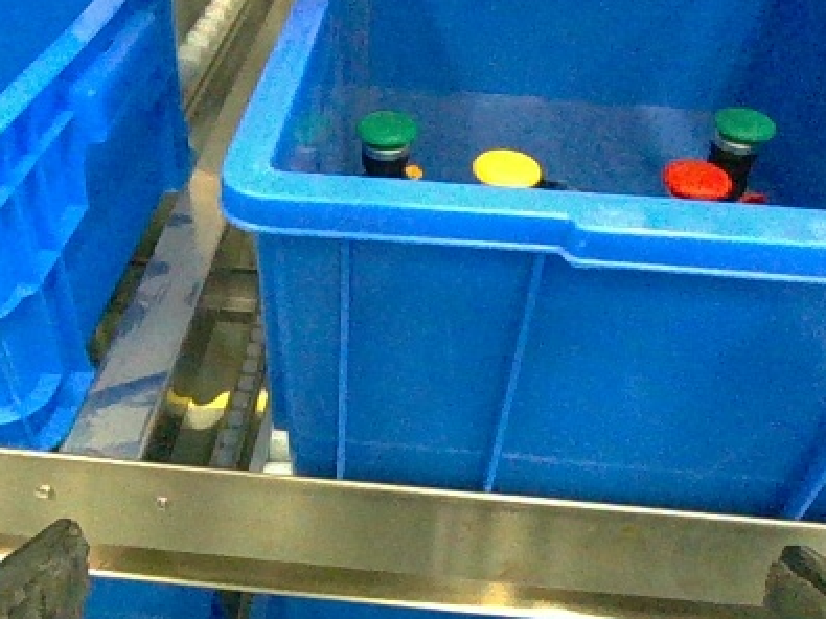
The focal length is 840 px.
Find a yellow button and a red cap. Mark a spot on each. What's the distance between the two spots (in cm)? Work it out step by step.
Yellow button: pixel (500, 168), depth ≈ 55.8 cm
Red cap: pixel (691, 178), depth ≈ 55.6 cm
Offset across the image ≈ 12.7 cm
Depth offset = 55.8 − 55.6 = 0.2 cm
Straight-line distance = √(offset across the image² + depth offset²) = √(12.7² + 0.2²) = 12.7 cm
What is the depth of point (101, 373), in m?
0.447
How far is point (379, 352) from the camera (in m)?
0.333
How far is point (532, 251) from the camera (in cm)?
28.7
